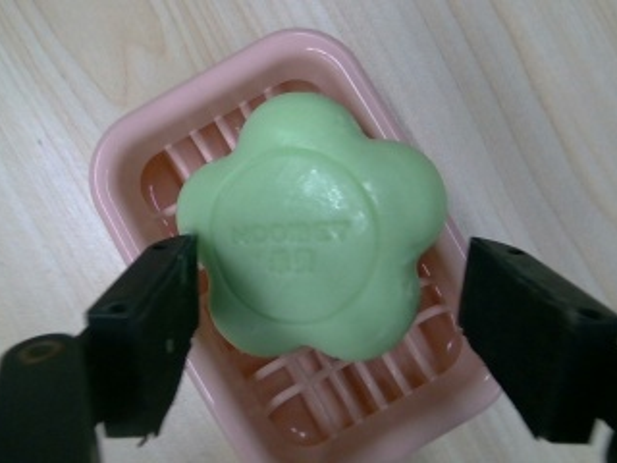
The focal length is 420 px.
### From where this photo was taken, how far away is the soap at 315,245, in millimetres? Format: JSON
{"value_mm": 98}

